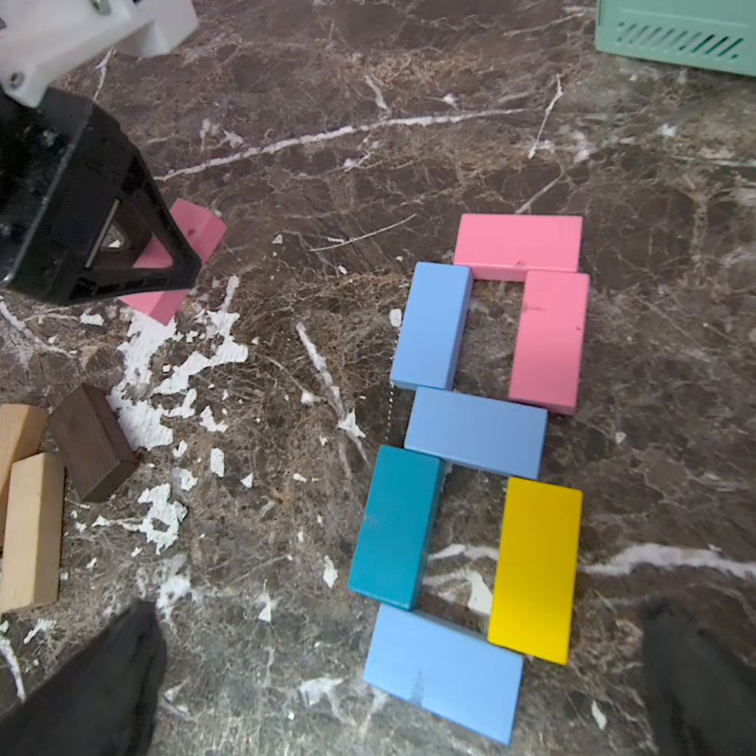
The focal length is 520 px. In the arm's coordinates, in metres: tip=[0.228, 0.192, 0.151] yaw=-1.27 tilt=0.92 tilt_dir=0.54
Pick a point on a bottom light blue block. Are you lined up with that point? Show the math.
Bottom light blue block: at (432, 663)
Spot straight below the gripper: (492, 609)
Offset right in the picture ≈ -0.025 m
Offset up in the picture ≈ -0.019 m
Picture right, in the arm's axes = (cos(yaw), sin(yaw)) = (cos(-1.27), sin(-1.27)) = (0.296, -0.955)
Picture up, in the arm's axes = (-sin(yaw), cos(yaw)) = (0.955, 0.296)
Move = offset right × picture right + offset up × picture up = -0.025 × (0.296, -0.955) + (-0.019) × (0.955, 0.296) = (-0.026, 0.018) m
Goal = tip + move = (0.228, 0.192) + (-0.026, 0.018) = (0.202, 0.210) m
Distance to move = √((-0.026)² + 0.018²) = 0.032 m
Lined up (within 0.02 m)? 0.032 ≥ 0.02, so no
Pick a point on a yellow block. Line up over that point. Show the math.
Yellow block: at (534, 570)
Spot straight below the gripper: (492, 609)
Offset right in the picture ≈ 0.018 m
Offset up in the picture ≈ 0.013 m
Picture right, in the arm's axes = (cos(yaw), sin(yaw)) = (cos(-1.27), sin(-1.27)) = (0.296, -0.955)
Picture up, in the arm's axes = (-sin(yaw), cos(yaw)) = (0.955, 0.296)
Move = offset right × picture right + offset up × picture up = 0.018 × (0.296, -0.955) + 0.013 × (0.955, 0.296) = (0.018, -0.013) m
Goal = tip + move = (0.228, 0.192) + (0.018, -0.013) = (0.246, 0.179) m
Distance to move = √(0.018² + (-0.013)²) = 0.022 m
Lined up before moving (within 0.02 m)? 0.022 ≥ 0.02, so no
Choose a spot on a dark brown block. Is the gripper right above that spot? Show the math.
Dark brown block: at (100, 455)
Spot straight below the gripper: (492, 609)
Offset right in the picture ≈ -0.210 m
Offset up in the picture ≈ 0.066 m
Picture right, in the arm's axes = (cos(yaw), sin(yaw)) = (cos(-1.27), sin(-1.27)) = (0.296, -0.955)
Picture up, in the arm's axes = (-sin(yaw), cos(yaw)) = (0.955, 0.296)
Move = offset right × picture right + offset up × picture up = -0.210 × (0.296, -0.955) + 0.066 × (0.955, 0.296) = (0.001, 0.220) m
Goal = tip + move = (0.228, 0.192) + (0.001, 0.220) = (0.229, 0.412) m
Distance to move = √(0.001² + 0.220²) = 0.220 m
Lined up (within 0.02 m)? 0.220 ≥ 0.02, so no
